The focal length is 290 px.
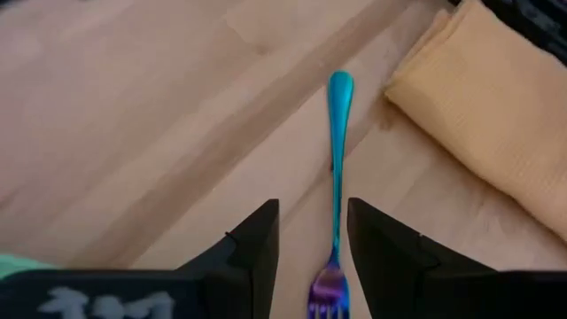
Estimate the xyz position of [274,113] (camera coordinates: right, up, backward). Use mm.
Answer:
(-7, 32, -198)

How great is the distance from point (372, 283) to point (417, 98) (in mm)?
155

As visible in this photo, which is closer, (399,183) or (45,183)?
(45,183)

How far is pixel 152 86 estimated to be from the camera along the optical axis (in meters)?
0.189

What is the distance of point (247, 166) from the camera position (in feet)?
0.596

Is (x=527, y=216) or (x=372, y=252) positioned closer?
(x=372, y=252)

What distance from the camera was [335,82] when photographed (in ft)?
0.695

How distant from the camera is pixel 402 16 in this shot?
253mm

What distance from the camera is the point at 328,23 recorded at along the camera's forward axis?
0.235 metres

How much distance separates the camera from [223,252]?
0.065 metres

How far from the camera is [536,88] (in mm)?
213

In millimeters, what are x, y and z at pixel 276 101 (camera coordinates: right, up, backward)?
(-6, 42, -202)

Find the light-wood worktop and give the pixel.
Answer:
[133, 115]

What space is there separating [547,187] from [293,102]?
18.2cm

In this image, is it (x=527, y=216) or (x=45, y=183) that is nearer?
(x=45, y=183)

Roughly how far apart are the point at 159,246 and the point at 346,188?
118mm

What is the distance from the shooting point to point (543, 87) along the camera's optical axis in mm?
215

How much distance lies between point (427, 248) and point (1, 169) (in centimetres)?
21.1
